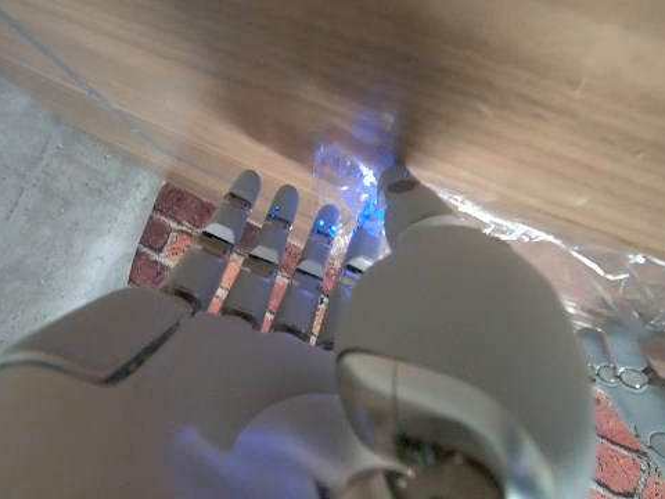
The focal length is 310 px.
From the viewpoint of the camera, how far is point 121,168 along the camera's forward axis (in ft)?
1.892

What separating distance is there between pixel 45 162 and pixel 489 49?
59.9 cm

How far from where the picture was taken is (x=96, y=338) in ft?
0.188

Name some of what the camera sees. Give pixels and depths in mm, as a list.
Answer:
- wrap (352, 157): 146 mm

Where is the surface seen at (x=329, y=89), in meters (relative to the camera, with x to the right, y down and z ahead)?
(-0.002, -0.053, 0.114)

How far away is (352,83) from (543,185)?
0.075 meters

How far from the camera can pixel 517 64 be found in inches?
3.02

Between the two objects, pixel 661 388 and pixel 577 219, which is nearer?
pixel 577 219

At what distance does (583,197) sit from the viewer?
0.111 meters

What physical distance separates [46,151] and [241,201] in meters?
0.496

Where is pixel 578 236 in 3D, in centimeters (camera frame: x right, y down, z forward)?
(9.9, -0.5, 13.2)

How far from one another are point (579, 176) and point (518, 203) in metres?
0.029

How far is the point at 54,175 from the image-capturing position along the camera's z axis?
46.0cm

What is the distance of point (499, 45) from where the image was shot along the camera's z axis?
7.4cm

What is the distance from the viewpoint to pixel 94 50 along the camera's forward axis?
16.8 cm

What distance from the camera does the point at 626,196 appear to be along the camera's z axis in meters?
0.102

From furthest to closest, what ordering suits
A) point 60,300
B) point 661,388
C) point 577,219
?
1. point 60,300
2. point 661,388
3. point 577,219

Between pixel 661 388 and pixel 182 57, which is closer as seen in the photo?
pixel 182 57
